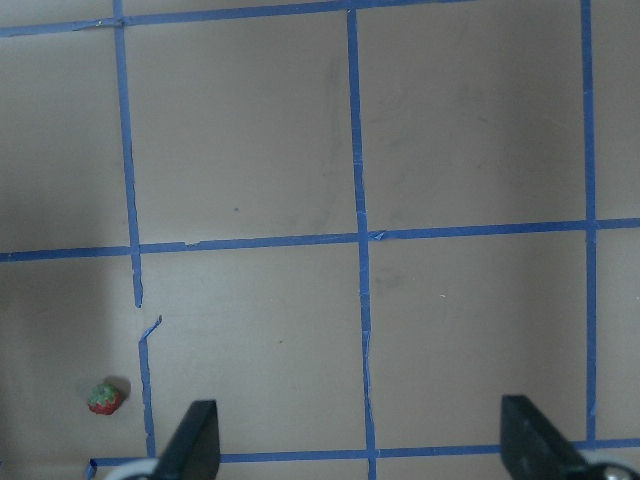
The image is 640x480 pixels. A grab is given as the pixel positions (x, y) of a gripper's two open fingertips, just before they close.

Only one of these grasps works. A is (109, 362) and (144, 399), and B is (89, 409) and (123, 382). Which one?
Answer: B

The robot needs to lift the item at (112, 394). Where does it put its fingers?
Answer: [[91, 377], [124, 415]]

